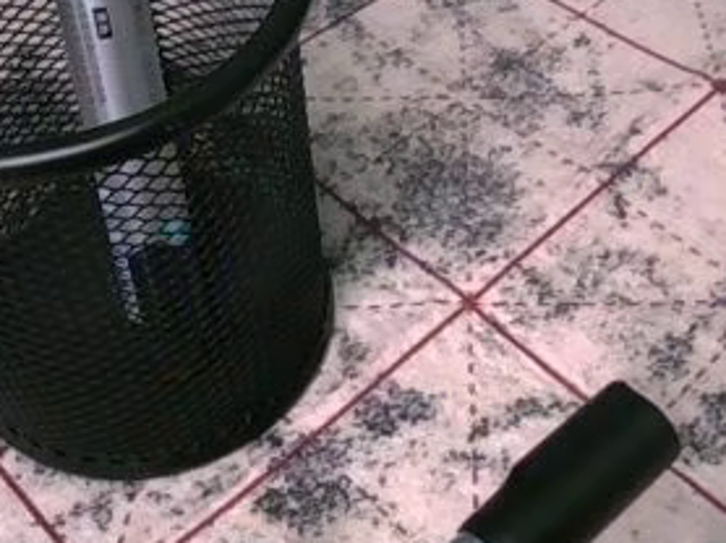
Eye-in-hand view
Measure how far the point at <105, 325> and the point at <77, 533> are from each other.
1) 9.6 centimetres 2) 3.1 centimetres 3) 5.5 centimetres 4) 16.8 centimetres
3)

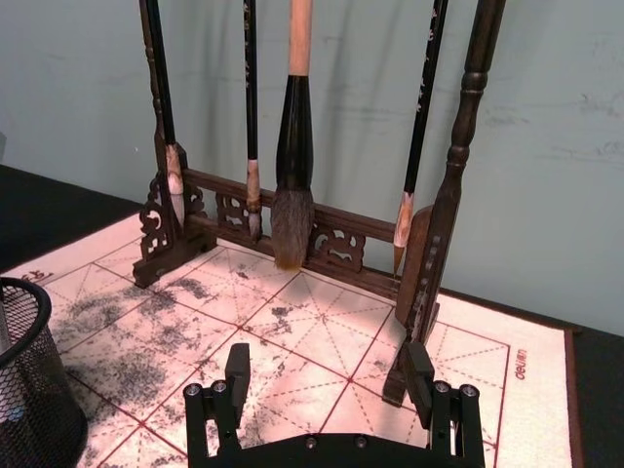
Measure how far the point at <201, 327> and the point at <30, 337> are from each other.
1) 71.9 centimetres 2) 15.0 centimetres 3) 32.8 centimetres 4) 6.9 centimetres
2)

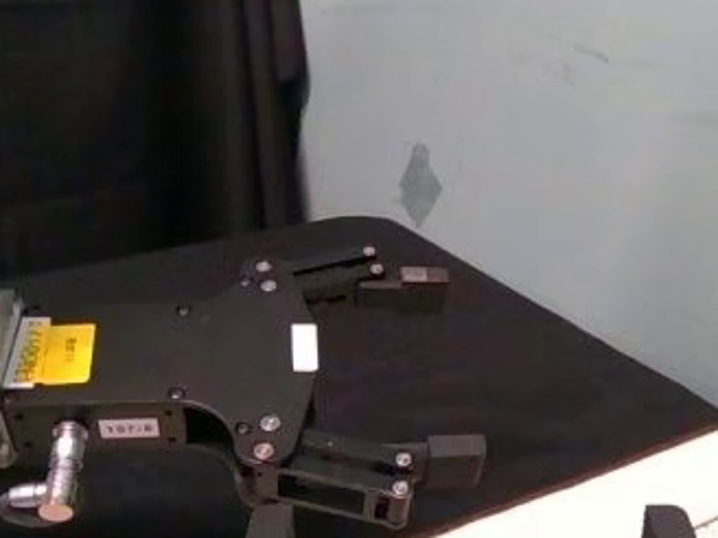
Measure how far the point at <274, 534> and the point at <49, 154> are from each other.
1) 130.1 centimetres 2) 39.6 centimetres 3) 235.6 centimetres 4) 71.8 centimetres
4)

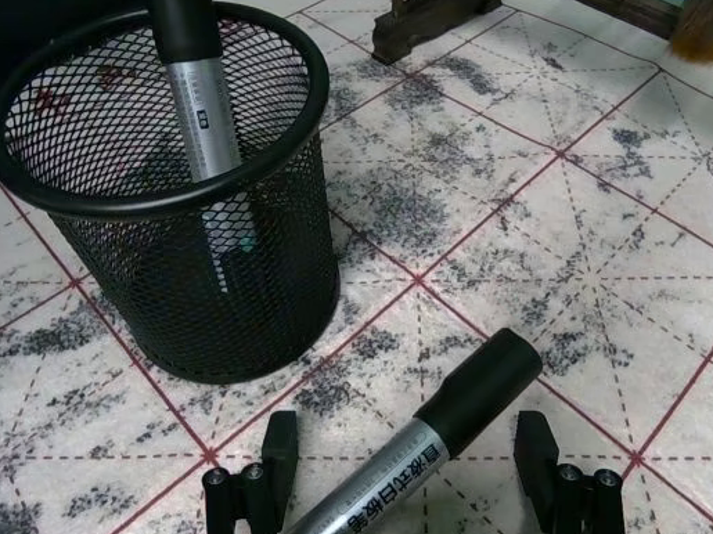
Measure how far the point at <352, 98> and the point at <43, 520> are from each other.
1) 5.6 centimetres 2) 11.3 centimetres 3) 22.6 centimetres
3)

